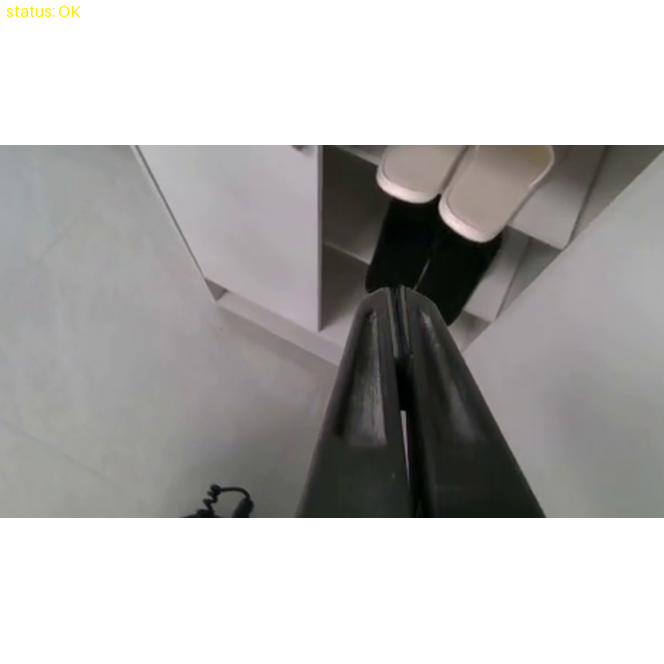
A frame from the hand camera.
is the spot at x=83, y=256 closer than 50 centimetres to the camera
no
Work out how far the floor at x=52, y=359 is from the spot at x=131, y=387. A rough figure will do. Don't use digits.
nineteen centimetres
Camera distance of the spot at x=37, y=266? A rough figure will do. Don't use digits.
one hundred ten centimetres
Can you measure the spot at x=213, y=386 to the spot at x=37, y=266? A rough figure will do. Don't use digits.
fifty-one centimetres
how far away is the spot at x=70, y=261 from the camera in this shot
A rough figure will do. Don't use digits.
one hundred ten centimetres
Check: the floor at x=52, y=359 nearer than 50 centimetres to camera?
no
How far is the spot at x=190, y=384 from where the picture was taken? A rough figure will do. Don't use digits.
ninety-nine centimetres
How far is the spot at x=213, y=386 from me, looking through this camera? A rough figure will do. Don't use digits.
ninety-nine centimetres
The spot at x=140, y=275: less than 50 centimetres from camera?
no
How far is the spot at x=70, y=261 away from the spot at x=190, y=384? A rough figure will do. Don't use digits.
forty-two centimetres
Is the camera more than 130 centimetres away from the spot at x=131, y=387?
no
